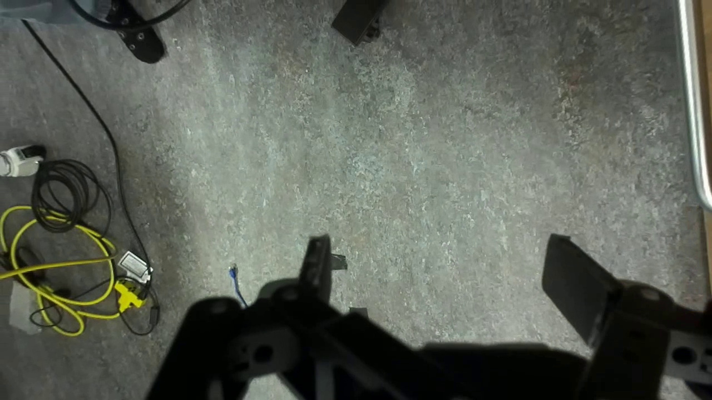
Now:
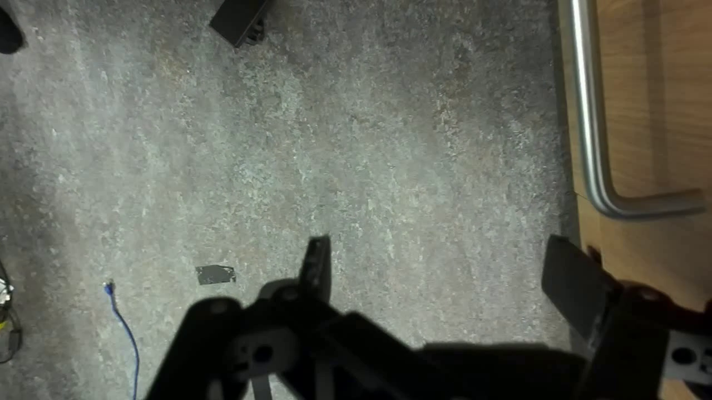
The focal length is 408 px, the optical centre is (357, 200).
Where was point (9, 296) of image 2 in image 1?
[149, 277]
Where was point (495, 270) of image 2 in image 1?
[620, 265]
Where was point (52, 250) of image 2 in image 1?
[185, 236]
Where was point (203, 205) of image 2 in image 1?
[318, 196]
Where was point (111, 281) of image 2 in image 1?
[235, 266]
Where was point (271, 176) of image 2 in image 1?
[383, 169]
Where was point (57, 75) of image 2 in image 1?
[192, 80]
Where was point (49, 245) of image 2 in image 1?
[183, 232]
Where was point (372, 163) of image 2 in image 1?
[486, 153]
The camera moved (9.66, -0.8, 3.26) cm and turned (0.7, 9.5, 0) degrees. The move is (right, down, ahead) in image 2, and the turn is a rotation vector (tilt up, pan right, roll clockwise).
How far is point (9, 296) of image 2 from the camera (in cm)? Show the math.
Same point in image 1: (149, 277)
Lens distortion: small
Without the rotation = (149, 277) rotated by (-0.7, -9.5, 0) degrees = (54, 291)
Disparity in x = 54 - 9 = 45 px
Pixels from centre = 54 - 357 = -303 px
Depth = (focal length * move right - pixels from centre * move ahead) / disparity = (408 * 9.66 - (-303) * 3.26) / 45 = (3941.28 - (-987.78)) / 45 = 4929.06 / 45 = 109.5 cm
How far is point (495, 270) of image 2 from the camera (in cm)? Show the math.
Same point in image 1: (620, 265)
Lens distortion: small
Without the rotation = (620, 265) rotated by (-0.7, -9.5, 0) degrees = (533, 264)
Disparity in x = 533 - 495 = 38 px
Pixels from centre = 533 - 357 = 176 px
Depth = (focal length * move right - pixels from centre * move ahead) / disparity = (408 * 9.66 - 176 * 3.26) / 38 = (3941.28 - 573.76) / 38 = 3367.52 / 38 = 88.6 cm
